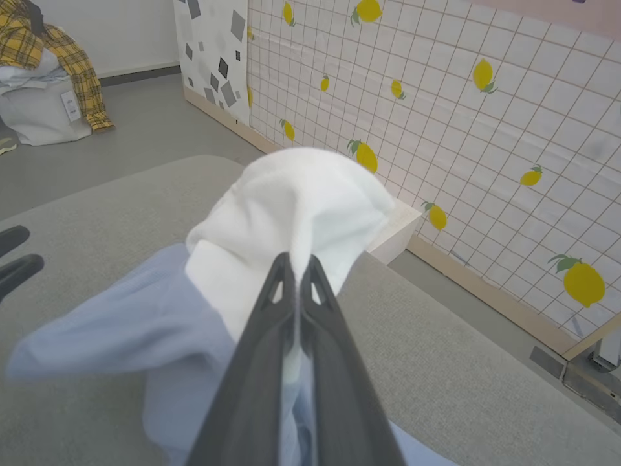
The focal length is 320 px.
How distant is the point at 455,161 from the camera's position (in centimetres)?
79.0

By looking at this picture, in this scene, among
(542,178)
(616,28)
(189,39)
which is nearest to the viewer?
(616,28)

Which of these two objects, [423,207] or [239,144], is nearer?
[423,207]

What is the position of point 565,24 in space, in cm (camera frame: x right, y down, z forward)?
(43.5, -35.6, 55.5)

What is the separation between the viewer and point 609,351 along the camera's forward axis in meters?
0.759

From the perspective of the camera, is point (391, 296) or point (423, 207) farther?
point (423, 207)

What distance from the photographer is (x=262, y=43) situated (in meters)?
1.053

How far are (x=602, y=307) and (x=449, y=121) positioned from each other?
510mm

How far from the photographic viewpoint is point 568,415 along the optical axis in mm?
335

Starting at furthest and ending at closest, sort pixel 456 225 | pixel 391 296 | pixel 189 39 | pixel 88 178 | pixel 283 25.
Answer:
pixel 189 39 → pixel 88 178 → pixel 283 25 → pixel 456 225 → pixel 391 296

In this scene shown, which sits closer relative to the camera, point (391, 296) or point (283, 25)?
point (391, 296)

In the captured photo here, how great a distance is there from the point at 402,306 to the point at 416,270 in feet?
1.975

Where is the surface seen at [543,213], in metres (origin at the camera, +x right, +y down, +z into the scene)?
(0.493, -0.042, 0.707)

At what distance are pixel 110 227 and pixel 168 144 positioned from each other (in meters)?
0.983

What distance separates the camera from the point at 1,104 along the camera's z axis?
1.058 m

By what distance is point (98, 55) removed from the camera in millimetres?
1566

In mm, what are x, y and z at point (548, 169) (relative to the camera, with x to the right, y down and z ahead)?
(475, -128, 667)

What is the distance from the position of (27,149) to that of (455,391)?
1.638 m

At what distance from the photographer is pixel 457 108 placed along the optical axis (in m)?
0.735

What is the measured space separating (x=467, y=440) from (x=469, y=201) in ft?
2.058

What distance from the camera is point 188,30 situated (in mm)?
1306

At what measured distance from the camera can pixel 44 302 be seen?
328 mm

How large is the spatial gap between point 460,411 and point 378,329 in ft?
0.344
